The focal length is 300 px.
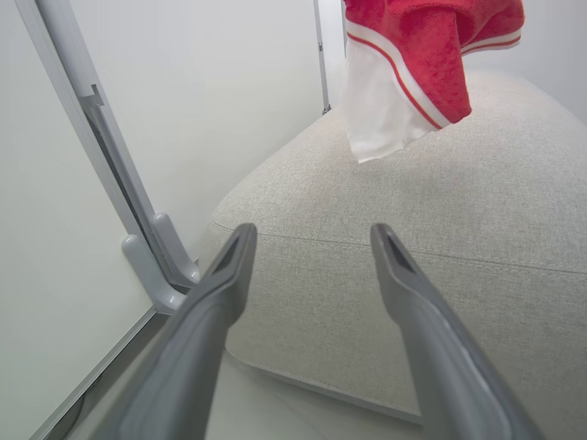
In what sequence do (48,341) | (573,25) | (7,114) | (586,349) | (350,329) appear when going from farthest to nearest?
(573,25)
(48,341)
(7,114)
(350,329)
(586,349)

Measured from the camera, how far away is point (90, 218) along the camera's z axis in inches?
20.36

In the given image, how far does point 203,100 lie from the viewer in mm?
721

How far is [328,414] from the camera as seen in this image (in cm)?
47.4

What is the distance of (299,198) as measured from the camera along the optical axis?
0.352 m

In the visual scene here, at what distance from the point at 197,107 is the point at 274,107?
37.0 centimetres

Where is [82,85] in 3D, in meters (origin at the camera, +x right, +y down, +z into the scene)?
(-0.337, -0.216, 0.488)

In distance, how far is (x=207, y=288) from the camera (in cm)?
8.1

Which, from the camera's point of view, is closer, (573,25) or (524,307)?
(524,307)

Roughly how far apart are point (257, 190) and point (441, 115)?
24.4 cm

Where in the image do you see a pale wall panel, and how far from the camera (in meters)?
(23, 184), 0.428 meters

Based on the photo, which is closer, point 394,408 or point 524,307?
point 524,307

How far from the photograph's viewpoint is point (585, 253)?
0.210 m

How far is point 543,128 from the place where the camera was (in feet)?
1.191

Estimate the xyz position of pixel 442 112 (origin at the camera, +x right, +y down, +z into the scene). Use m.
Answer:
(0.123, -0.089, 0.231)

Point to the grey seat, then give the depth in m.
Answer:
[481,244], 0.242 m

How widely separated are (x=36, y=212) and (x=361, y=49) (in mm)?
489

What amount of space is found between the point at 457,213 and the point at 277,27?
0.995 meters

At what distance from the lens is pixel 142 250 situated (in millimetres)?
603
